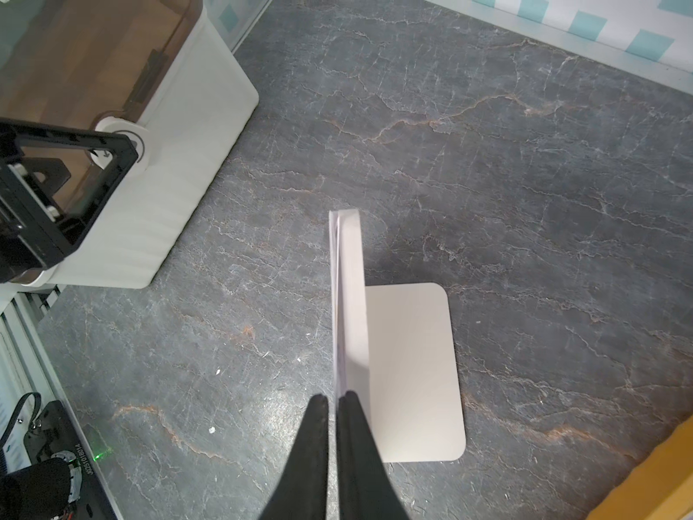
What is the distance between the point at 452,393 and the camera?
282 mm

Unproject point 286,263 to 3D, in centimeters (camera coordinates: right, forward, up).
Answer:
(-7.4, 35.4, -0.3)

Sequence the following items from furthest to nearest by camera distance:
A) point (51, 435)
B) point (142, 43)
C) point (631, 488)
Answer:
point (51, 435), point (142, 43), point (631, 488)

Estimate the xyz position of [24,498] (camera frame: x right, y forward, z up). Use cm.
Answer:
(-35.3, 30.9, -24.4)

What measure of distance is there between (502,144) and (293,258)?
26.0 cm

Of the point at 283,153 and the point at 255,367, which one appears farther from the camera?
the point at 283,153

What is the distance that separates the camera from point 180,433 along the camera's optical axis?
1.140ft

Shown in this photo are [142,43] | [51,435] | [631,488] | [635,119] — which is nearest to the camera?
[631,488]

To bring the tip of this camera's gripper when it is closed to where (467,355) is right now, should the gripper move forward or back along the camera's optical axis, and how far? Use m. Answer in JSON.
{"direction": "forward", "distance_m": 0.190}

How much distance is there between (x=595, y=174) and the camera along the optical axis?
288mm

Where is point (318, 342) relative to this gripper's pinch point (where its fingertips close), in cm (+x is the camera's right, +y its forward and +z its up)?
(-2.7, 22.7, -3.7)

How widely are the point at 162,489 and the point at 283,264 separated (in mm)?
285

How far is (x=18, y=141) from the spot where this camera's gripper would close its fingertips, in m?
0.182

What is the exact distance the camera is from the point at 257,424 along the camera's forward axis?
325 millimetres

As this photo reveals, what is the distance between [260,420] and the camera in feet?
1.066

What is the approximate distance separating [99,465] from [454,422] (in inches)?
17.50

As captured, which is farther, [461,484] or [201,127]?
[201,127]

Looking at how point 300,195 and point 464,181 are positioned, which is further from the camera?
point 300,195

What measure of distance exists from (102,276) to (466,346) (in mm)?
409

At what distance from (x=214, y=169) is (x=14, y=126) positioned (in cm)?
27.3

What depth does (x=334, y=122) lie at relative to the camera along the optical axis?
0.374 meters

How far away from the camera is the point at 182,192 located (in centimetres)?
36.5

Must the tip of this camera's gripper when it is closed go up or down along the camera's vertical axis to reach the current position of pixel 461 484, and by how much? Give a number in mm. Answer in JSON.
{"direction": "down", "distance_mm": 137}

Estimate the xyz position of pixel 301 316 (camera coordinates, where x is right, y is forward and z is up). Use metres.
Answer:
(-0.053, 0.335, -0.061)

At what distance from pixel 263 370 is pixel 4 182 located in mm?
267

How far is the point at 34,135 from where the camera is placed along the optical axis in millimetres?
137

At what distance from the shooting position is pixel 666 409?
0.245 meters
